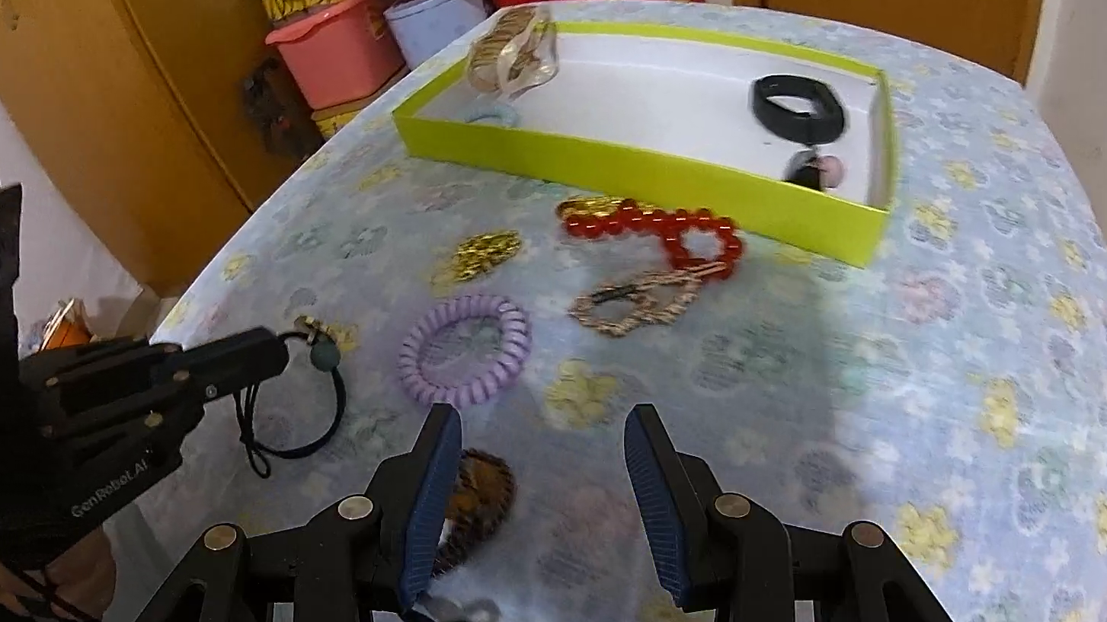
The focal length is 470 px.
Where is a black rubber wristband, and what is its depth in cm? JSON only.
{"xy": [823, 124], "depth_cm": 20.8}
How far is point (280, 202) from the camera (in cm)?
30.7
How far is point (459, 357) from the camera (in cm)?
18.6
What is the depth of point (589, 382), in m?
0.166
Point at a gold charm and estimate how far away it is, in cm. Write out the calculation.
Position in the image: (481, 254)
Opposite edges: (451, 266), (521, 238)
Size in the image = √((521 − 451)² + (266 − 238)²) = 75 px
Physical size ≈ 3.5 cm
Depth = focal length × physical size / size in the image = 470 × 3.5 / 75 = 21.9 cm
